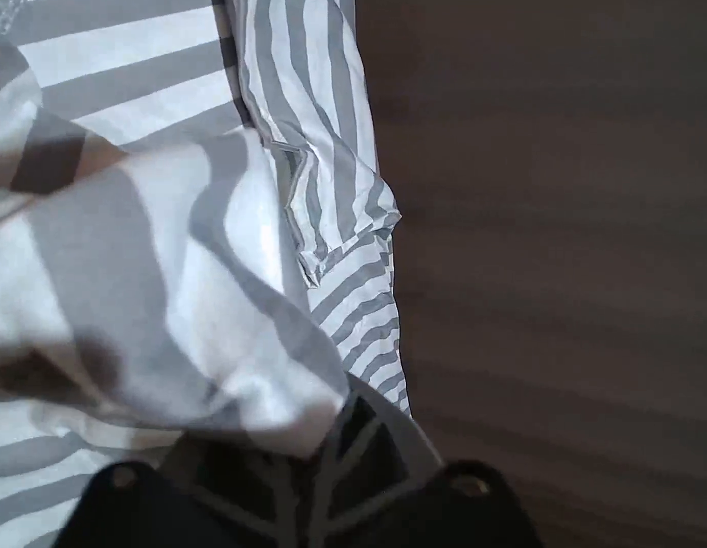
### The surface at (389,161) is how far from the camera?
100.0 centimetres.

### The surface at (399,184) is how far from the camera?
101.8 centimetres.

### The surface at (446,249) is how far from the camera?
104.9 centimetres.

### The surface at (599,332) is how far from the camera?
95.9 centimetres.

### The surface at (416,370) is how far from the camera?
129.7 centimetres.

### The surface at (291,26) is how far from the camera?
25.1 centimetres.

